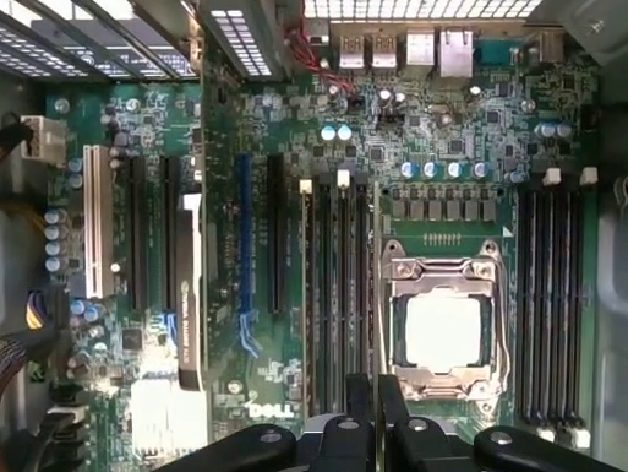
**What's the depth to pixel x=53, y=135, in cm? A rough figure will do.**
27 cm.

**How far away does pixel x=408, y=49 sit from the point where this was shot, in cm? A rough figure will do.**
It's 25 cm away.

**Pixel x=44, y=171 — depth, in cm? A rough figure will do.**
Roughly 29 cm from the viewpoint.

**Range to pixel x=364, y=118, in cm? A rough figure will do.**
Somewhere near 28 cm.

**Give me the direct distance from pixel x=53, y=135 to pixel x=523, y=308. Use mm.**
The distance is about 281 mm.

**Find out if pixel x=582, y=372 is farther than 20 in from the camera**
No

